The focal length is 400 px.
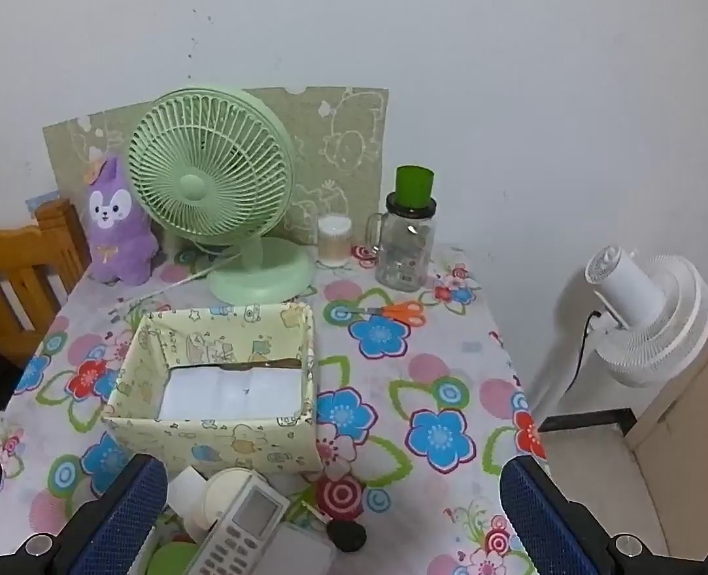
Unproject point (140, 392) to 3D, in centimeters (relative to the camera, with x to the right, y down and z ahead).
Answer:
(-22.8, 10.7, 37.6)

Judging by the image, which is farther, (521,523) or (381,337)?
(381,337)

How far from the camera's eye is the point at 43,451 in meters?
0.357

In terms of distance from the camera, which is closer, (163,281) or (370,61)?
(370,61)

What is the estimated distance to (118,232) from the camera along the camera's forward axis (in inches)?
22.58

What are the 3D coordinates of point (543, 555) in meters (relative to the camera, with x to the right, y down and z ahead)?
(0.048, 0.063, 0.074)

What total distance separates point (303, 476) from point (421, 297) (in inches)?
13.42

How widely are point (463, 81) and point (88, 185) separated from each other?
25.30 inches

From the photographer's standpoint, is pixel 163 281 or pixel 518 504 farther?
pixel 163 281

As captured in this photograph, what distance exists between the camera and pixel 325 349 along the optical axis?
20.62 inches

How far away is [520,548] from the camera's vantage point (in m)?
0.315

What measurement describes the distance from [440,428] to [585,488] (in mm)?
1074

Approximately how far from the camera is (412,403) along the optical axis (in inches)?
18.10

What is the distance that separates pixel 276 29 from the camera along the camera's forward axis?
508mm

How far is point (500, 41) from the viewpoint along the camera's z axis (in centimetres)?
53.0

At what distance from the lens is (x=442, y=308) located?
0.606 metres

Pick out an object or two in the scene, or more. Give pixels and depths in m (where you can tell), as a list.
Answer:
- white fan [650, 315]: 0.615 m
- pale yellow patterned box [212, 440]: 0.320 m
- white remote [238, 541]: 0.282 m
- clear flat case [293, 574]

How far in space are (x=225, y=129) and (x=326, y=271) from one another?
322mm
